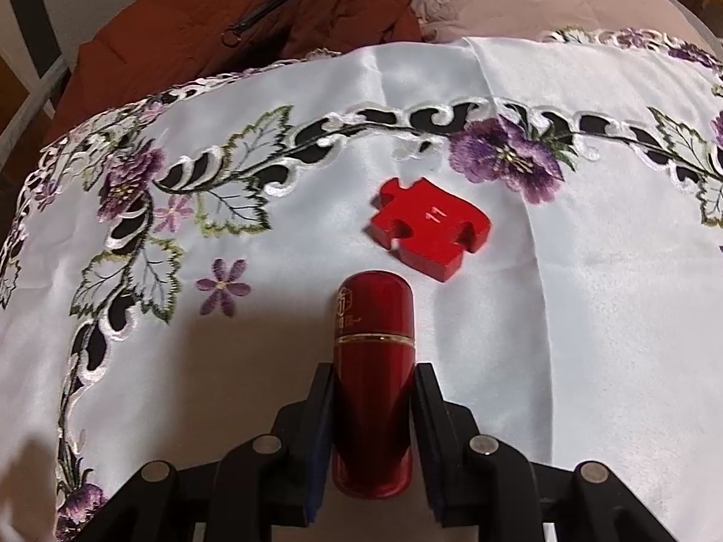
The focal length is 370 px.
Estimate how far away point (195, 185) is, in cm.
18.9
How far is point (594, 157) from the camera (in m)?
0.164
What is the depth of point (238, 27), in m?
0.362
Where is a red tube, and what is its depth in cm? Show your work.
Position in the image: (374, 380)
Opposite edges: (334, 383), (411, 386)
Size in the image = √((411 - 334)² + (386 - 383)²) = 77 px
Physical size ≈ 2.3 cm
Distance from the camera = focal length × physical size / size in the image = 370 × 2.3 / 77 = 11.1 cm
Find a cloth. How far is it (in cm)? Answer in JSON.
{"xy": [623, 307], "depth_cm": 12.9}
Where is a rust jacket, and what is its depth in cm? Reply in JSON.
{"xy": [286, 0], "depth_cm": 38.2}
